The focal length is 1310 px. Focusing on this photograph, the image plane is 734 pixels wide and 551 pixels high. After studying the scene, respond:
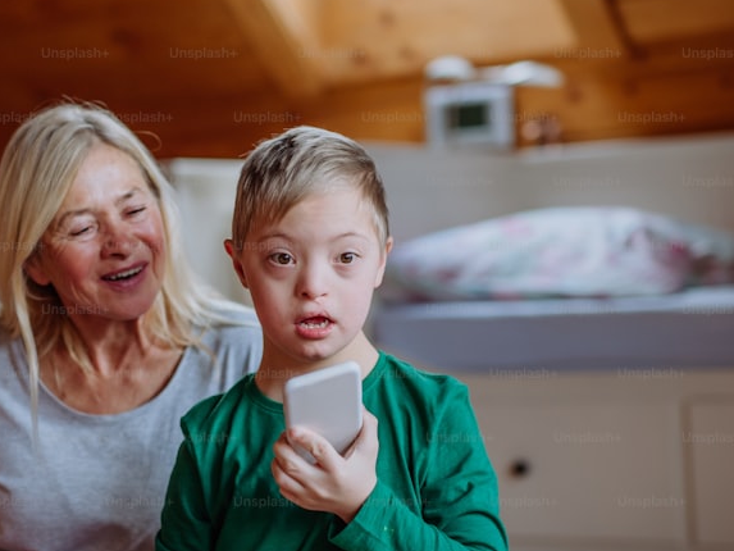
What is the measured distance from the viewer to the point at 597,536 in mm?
2642

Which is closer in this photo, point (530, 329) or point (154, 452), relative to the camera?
point (154, 452)

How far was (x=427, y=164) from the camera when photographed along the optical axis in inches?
133

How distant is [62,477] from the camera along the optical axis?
1.44m

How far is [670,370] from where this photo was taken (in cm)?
258

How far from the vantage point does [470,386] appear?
2.73m

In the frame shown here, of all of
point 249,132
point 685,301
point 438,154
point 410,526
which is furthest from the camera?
point 249,132

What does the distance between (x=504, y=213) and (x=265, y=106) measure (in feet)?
2.84

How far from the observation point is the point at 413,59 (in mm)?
3798

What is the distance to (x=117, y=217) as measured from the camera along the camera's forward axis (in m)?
1.44

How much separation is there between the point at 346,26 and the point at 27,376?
257 cm

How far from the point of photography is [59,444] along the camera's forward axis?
57.0 inches

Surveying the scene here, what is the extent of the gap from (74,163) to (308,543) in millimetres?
544

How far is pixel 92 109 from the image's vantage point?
1.53 m

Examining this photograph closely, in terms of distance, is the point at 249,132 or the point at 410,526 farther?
the point at 249,132

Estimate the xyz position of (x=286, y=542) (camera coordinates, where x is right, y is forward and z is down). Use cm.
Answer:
(-7, 111, 23)

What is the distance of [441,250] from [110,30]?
1.65 meters

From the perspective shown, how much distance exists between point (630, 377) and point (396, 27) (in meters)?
1.57

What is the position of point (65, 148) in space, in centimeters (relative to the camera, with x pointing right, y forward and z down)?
(-33, 142, -14)

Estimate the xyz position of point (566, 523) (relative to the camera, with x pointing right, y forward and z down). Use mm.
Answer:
(402, 2660, 500)

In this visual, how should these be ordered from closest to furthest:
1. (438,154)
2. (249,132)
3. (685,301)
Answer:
(685,301), (438,154), (249,132)

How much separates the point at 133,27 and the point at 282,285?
3.07 m
